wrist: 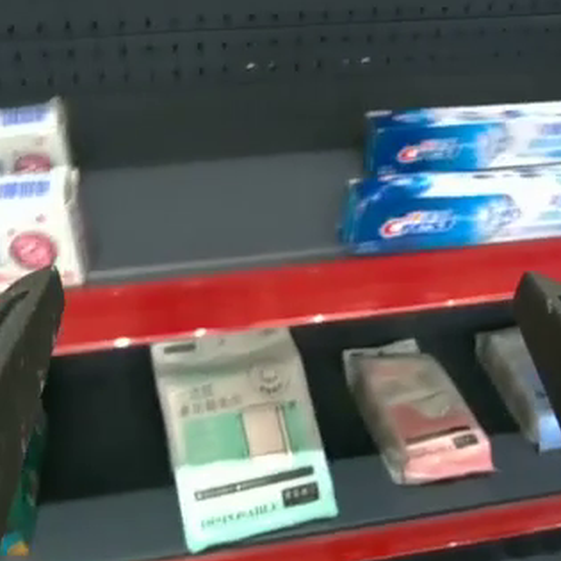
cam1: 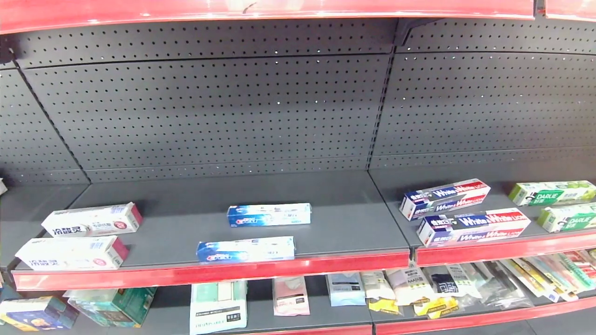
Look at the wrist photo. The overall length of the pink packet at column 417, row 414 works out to 19.6 cm.
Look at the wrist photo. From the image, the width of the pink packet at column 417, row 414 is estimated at 12.5 cm.
